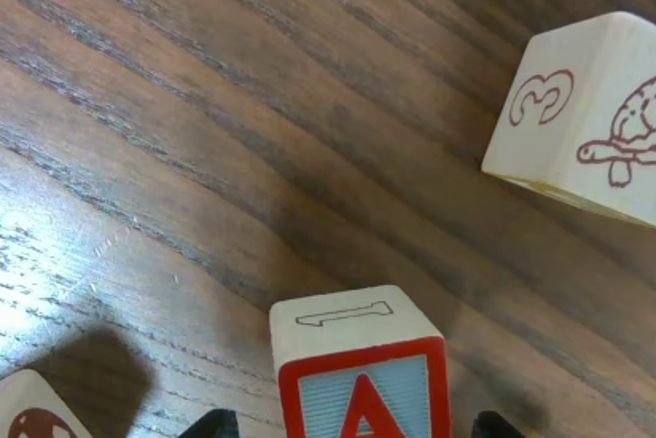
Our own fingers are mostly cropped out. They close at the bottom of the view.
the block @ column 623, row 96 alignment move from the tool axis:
4.7 centimeters right, 5.8 centimeters up
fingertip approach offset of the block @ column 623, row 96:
1.8 centimeters
